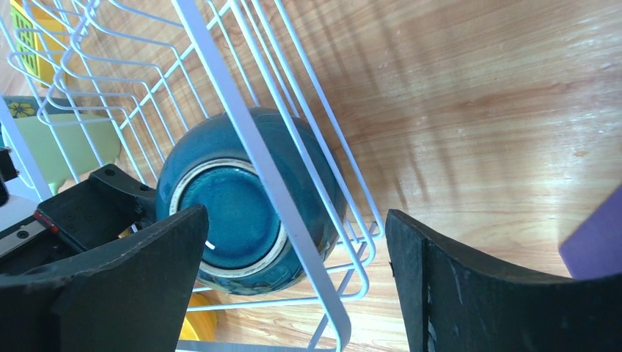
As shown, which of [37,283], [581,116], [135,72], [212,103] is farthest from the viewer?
[135,72]

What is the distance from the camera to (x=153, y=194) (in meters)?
0.237

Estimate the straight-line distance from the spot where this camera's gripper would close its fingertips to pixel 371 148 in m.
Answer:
0.095

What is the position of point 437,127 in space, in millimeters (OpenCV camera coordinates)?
(79, -28, 192)

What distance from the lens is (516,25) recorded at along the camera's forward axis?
156 millimetres

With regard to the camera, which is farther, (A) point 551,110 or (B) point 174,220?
(A) point 551,110

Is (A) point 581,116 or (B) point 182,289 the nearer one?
(B) point 182,289

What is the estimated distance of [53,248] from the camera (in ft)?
0.696

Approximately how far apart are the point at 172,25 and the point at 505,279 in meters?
0.336

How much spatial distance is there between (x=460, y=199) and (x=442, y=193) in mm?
11

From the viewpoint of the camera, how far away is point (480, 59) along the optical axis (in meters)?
0.169

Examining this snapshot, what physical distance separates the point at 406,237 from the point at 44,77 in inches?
21.59

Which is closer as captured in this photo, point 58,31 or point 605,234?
point 605,234

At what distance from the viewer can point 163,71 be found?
32.9 cm

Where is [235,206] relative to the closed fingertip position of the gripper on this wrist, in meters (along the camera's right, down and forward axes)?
(-0.034, 0.000, 0.026)

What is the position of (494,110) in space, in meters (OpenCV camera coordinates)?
(0.103, -0.035, 0.172)

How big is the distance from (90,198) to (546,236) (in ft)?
0.999

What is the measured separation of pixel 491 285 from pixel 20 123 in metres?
0.461

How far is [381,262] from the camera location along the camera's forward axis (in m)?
0.245

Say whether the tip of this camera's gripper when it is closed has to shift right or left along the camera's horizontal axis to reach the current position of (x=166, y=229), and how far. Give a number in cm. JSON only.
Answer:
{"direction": "left", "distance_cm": 4.3}

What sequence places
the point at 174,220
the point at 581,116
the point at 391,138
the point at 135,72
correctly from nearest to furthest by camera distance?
the point at 174,220 < the point at 581,116 < the point at 391,138 < the point at 135,72

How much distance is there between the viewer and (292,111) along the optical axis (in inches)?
9.87

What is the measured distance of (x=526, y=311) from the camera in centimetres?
5.3

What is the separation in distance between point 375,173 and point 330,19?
0.109 m

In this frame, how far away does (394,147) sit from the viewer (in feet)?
0.692

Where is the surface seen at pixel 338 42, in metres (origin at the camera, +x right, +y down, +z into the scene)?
(0.021, -0.089, 0.212)

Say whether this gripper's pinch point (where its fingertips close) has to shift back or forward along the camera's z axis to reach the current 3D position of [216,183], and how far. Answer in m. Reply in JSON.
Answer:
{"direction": "forward", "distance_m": 0.028}
